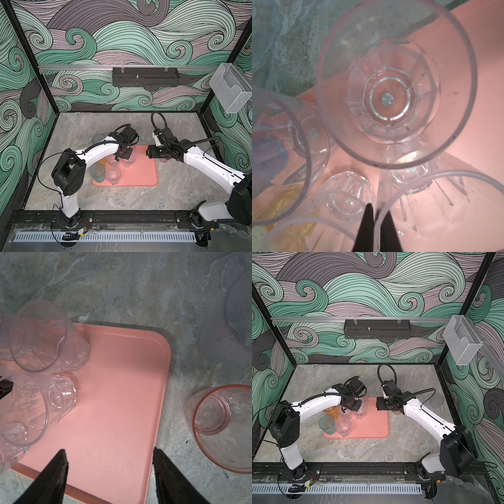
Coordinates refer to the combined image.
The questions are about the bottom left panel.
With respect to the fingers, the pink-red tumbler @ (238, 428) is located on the right.
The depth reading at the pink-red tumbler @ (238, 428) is 17.9 cm.
